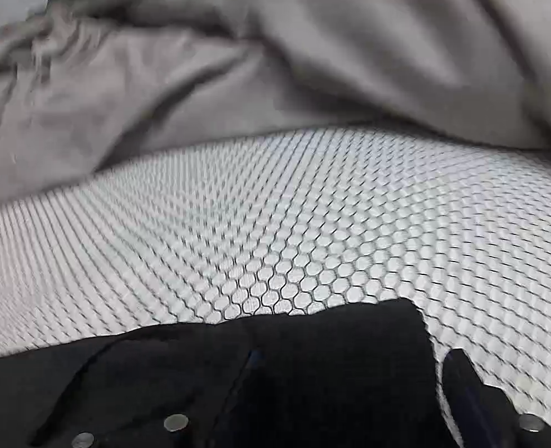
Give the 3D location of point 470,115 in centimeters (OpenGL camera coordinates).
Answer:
(14.7, 9.1, -22.8)

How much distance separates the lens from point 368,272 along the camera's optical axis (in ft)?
0.58

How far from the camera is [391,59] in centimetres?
22.3

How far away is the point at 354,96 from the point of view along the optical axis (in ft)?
0.87

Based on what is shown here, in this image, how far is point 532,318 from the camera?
136 millimetres

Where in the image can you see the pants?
[349, 350]

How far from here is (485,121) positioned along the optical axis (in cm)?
22.5

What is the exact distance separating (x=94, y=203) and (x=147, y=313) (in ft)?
0.45

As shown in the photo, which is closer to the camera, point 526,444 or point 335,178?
point 526,444

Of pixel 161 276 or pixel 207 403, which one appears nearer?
pixel 207 403

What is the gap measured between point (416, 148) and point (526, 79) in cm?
10.4

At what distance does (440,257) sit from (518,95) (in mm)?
145

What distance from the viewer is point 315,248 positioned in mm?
191

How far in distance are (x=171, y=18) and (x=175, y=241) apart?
0.26m

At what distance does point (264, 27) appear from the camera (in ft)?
0.83

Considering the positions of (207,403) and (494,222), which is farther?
(494,222)

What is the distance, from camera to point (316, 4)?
0.737 ft

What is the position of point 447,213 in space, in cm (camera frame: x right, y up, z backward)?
(10.7, 0.9, -19.5)
